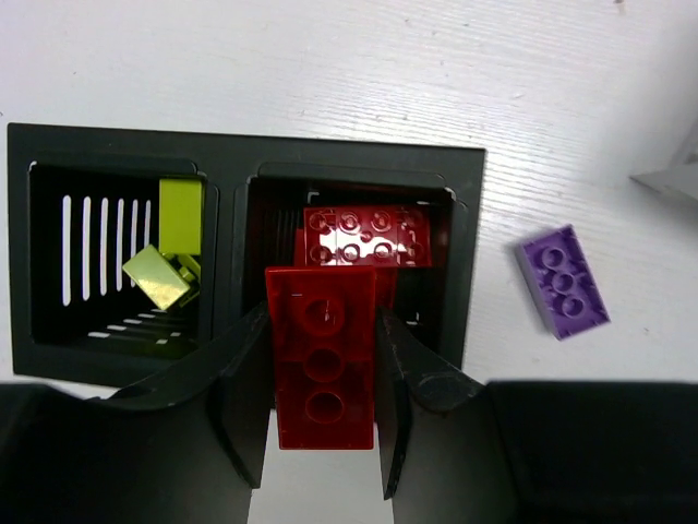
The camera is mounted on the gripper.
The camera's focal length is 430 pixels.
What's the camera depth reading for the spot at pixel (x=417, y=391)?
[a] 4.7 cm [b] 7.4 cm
b
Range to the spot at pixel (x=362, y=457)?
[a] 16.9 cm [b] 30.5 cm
b
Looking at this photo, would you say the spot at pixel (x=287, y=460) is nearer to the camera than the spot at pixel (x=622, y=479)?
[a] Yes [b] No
b
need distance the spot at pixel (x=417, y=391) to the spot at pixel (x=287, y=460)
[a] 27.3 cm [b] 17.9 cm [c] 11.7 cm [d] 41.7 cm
a
